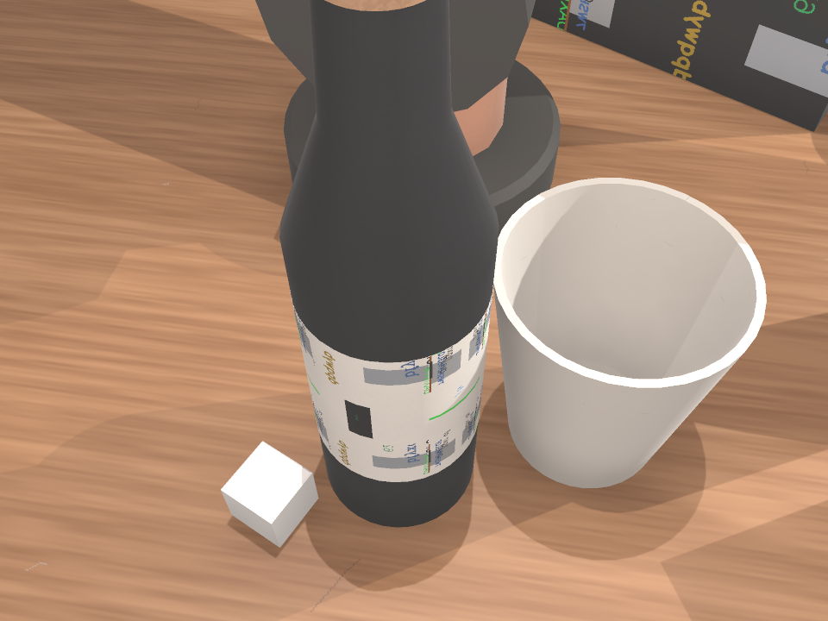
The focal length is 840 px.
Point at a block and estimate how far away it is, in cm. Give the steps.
Position in the image: (271, 493)
Opposite edges: (239, 469), (303, 516)
Span in pixels = √((303 − 239)² + (516 − 469)²) = 79 px
Actual span ≈ 3.1 cm
Depth = focal length × actual span ÷ span in pixels = 840 × 3.1 ÷ 79 = 33.0 cm
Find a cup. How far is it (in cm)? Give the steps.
Position in the image: (617, 315)
Opposite edges: (508, 419), (701, 201)
Span in pixels = √((701 − 508)² + (419 − 201)²) = 291 px
Actual span ≈ 10.7 cm
Depth = focal length × actual span ÷ span in pixels = 840 × 10.7 ÷ 291 = 30.9 cm
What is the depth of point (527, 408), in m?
0.297
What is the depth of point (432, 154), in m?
0.193
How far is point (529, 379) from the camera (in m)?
0.277
